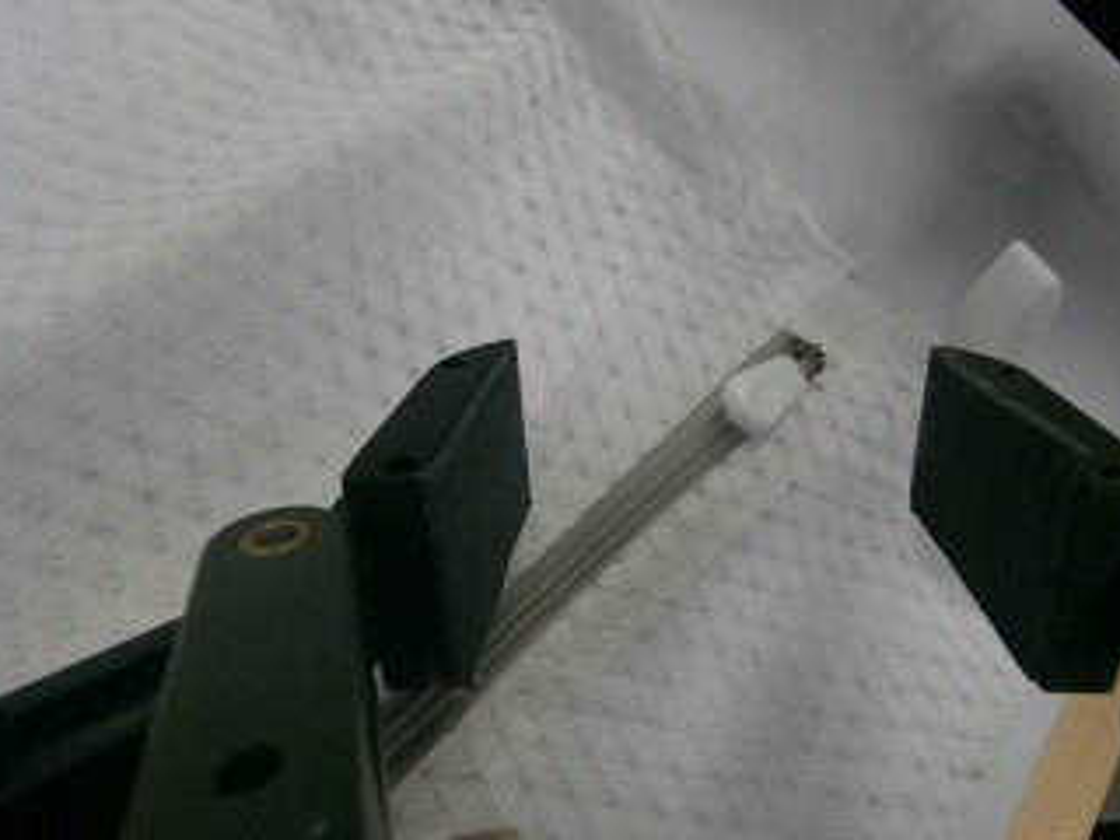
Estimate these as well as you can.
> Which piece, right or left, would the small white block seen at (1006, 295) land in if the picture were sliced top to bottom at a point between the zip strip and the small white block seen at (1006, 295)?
right
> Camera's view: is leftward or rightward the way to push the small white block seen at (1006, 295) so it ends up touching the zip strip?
leftward
